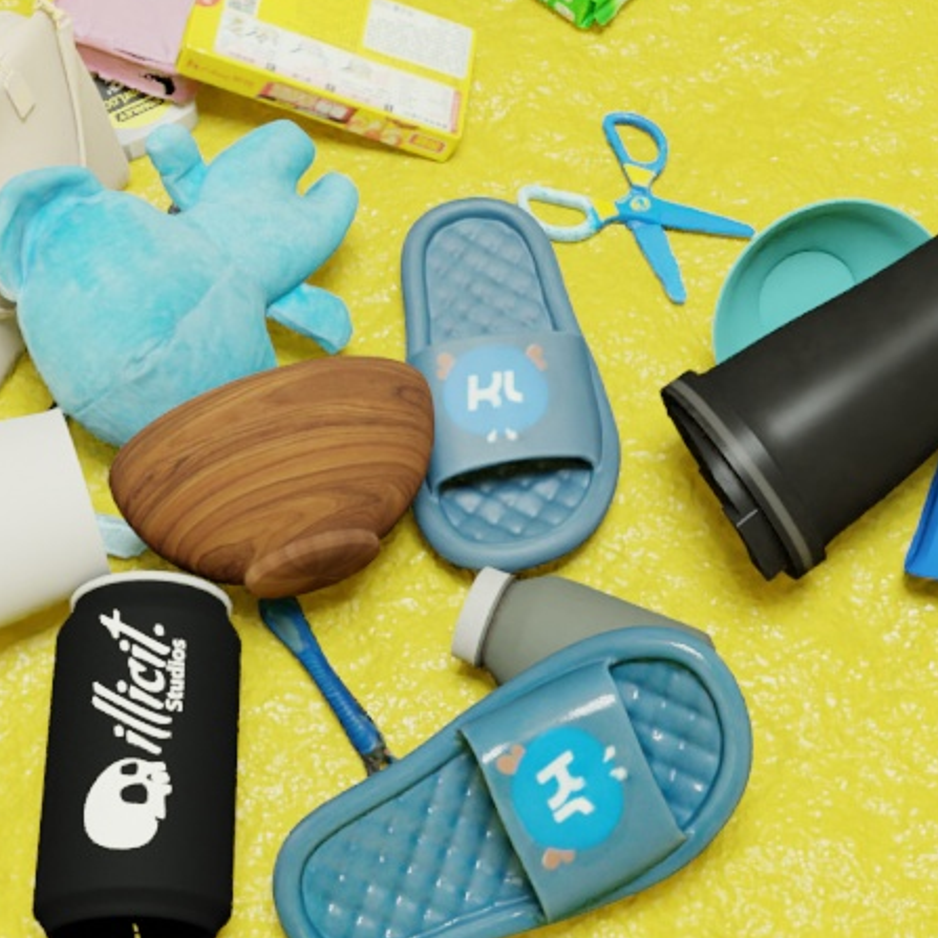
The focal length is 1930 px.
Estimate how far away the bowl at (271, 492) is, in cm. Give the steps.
Edges: (108, 475), (425, 475)
Real size parallel to the image plane ≈ 13.8 cm
Size in pixels = 425 - 108 = 317 px
Depth = focal length * real size / size in pixels = 1930 * 13.8 / 317 = 84.0 cm
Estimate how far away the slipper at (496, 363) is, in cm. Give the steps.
Edges: (498, 199), (519, 574)
Real size parallel to the image plane ≈ 18.1 cm
Size in pixels = sqrt((519 - 498)^2 + (574 - 199)^2) = 376 px
Depth = focal length * real size / size in pixels = 1930 * 18.1 / 376 = 92.9 cm
